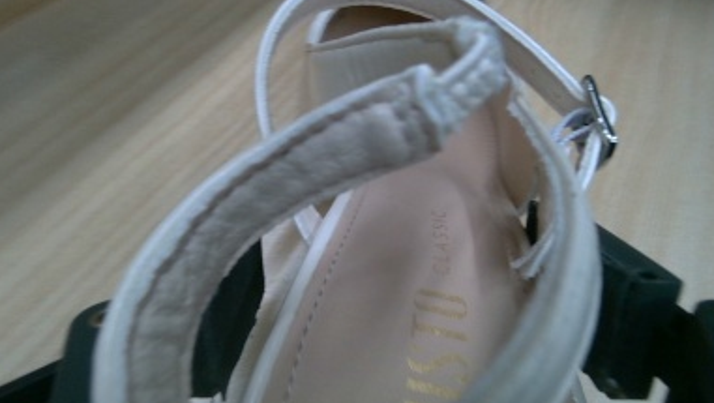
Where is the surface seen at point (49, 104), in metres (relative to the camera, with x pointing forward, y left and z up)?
(0.154, 0.119, 0.038)

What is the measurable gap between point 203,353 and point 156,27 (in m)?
0.172

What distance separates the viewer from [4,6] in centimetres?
17.0

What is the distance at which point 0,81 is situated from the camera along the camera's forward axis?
0.157 metres

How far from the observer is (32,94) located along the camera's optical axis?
156 millimetres

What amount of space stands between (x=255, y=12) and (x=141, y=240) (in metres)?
0.126

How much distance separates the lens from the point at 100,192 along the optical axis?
0.138m

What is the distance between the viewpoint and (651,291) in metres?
0.066

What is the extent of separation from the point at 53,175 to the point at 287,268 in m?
0.093

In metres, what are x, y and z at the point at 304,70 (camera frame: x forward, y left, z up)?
(0.181, 0.023, 0.058)

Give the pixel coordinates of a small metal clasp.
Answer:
(596, 113)

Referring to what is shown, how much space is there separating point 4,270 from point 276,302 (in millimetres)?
86

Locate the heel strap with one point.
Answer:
(327, 169)

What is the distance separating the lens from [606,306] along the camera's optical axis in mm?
71

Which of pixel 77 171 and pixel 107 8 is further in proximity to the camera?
pixel 107 8

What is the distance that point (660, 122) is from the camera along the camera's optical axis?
0.191 metres

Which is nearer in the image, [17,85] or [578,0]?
[17,85]

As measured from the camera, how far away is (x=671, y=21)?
0.236 m

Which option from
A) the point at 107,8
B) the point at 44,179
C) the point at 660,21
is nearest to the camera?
the point at 44,179
